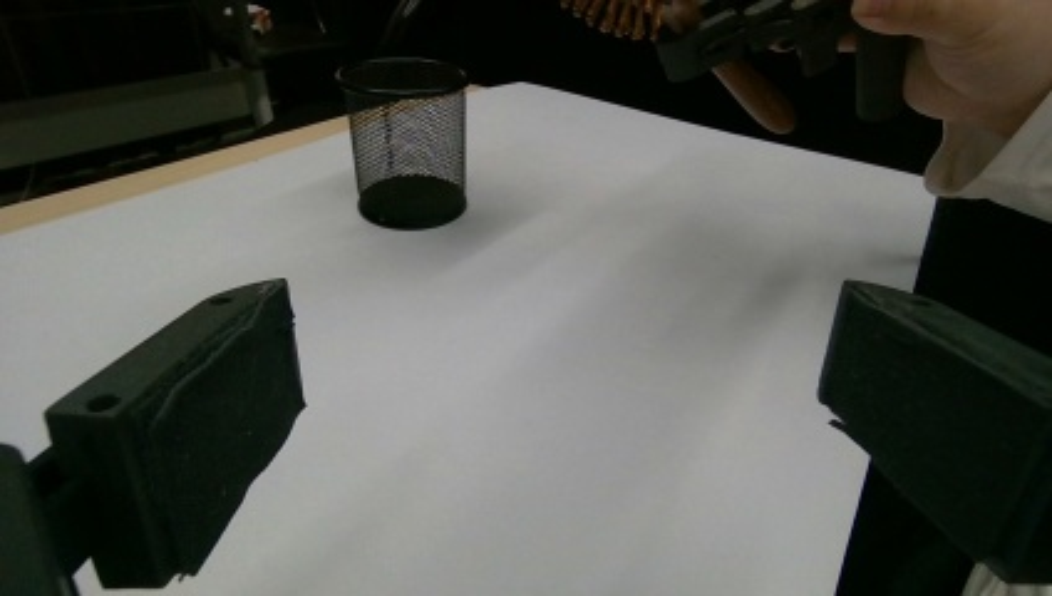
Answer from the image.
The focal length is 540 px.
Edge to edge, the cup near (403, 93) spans 7.3 cm.
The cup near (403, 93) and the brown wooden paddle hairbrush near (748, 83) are 20.3 cm apart.
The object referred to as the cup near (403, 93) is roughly 12.6 cm long.
